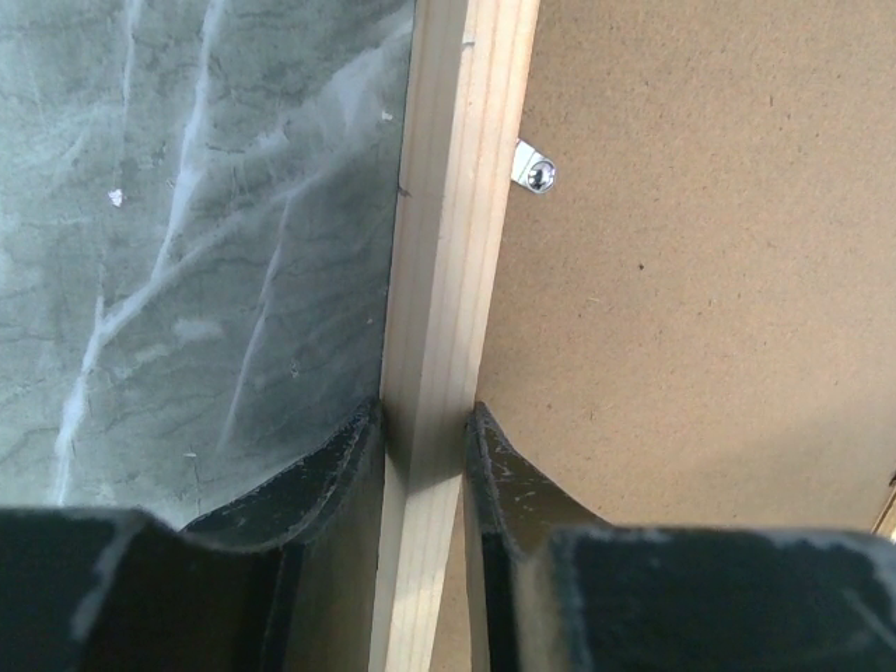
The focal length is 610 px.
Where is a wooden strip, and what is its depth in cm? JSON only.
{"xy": [475, 34], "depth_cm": 10.5}
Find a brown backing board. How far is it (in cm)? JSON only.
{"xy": [763, 255], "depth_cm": 19.8}
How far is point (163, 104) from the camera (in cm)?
10.2
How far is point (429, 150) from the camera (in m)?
0.117
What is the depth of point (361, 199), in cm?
12.6
